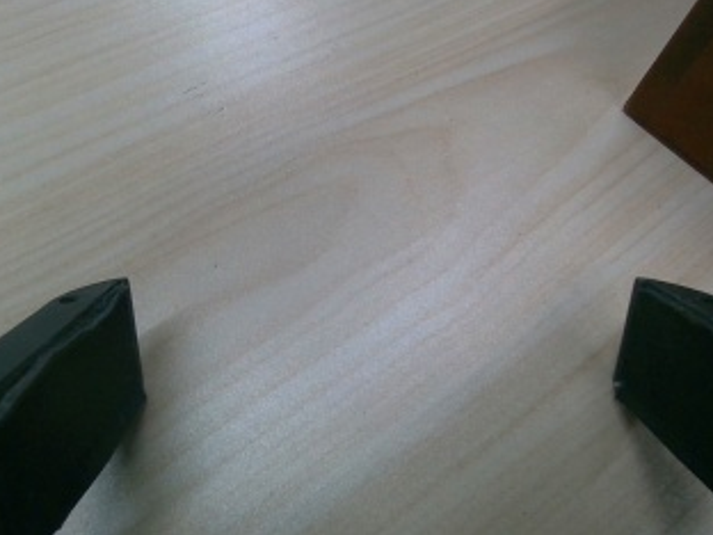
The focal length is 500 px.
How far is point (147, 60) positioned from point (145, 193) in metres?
0.046

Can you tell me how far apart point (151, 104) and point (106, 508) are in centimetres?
9.9

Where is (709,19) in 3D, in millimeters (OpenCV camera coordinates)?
(76, -54, 111)

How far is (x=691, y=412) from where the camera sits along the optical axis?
7.6 centimetres

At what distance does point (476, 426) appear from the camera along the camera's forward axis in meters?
0.098

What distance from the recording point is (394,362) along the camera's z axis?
10.3 cm

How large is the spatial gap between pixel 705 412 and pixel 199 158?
113mm

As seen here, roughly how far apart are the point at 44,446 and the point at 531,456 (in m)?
0.082

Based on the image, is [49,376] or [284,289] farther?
[284,289]

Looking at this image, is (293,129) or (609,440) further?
(293,129)

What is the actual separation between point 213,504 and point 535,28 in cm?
15.1

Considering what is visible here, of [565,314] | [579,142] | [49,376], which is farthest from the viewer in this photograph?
[579,142]

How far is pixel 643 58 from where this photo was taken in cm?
14.6

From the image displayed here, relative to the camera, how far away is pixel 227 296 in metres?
0.108

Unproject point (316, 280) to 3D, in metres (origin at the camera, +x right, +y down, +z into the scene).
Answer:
(-0.009, 0.003, 0.110)

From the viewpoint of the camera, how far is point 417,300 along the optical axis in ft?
0.358

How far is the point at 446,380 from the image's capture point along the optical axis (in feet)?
0.334

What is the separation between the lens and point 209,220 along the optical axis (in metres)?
0.115

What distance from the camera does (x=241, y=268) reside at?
0.110 meters

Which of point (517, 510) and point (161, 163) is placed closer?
point (517, 510)

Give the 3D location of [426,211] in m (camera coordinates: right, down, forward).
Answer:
(0.016, -0.013, 0.119)

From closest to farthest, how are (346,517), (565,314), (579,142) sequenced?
(346,517), (565,314), (579,142)

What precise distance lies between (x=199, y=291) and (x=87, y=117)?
62mm
